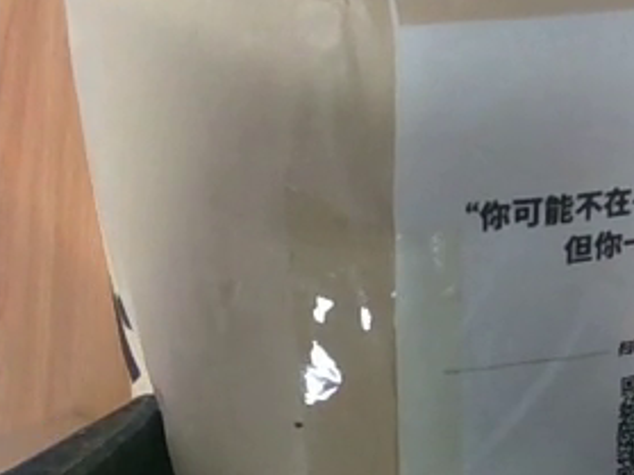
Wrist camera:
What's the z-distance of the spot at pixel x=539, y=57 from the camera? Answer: Approximately 9.7 centimeters.
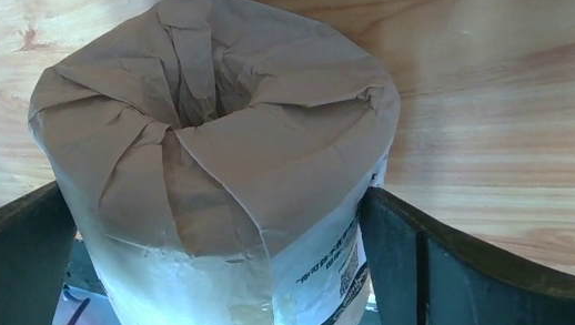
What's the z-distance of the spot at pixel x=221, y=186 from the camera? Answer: Approximately 11.3 centimeters.
